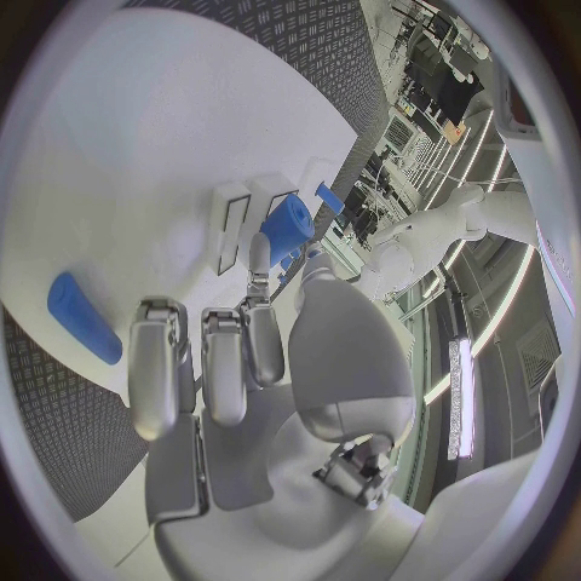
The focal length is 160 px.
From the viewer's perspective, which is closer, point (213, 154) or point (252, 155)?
point (213, 154)

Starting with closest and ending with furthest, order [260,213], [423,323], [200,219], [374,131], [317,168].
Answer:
[200,219]
[260,213]
[317,168]
[374,131]
[423,323]

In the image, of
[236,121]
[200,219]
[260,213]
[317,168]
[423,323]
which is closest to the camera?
[236,121]

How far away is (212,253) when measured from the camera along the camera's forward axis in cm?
10.7

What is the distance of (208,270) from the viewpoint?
123 mm

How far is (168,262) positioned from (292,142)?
113 mm

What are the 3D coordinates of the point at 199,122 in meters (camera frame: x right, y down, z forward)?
(-0.037, -0.058, 0.050)

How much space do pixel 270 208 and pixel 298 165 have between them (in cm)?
6.1

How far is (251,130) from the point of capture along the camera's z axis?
7.3cm

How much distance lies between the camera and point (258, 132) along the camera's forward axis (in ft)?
0.258

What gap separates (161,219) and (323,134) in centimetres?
16.0

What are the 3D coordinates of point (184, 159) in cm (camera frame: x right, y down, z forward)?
(-4.5, -4.7, 5.5)

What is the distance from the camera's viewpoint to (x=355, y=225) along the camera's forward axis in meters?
1.687

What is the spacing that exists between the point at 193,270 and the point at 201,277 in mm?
14

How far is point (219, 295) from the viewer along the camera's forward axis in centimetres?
17.1

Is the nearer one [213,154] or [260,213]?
[213,154]

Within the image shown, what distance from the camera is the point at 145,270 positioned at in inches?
2.72

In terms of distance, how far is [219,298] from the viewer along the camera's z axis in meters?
0.175

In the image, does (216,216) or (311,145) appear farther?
(311,145)

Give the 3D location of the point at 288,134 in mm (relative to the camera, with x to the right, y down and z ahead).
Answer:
(3, -92, 100)

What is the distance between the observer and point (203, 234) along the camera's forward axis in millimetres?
95

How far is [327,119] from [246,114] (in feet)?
0.342
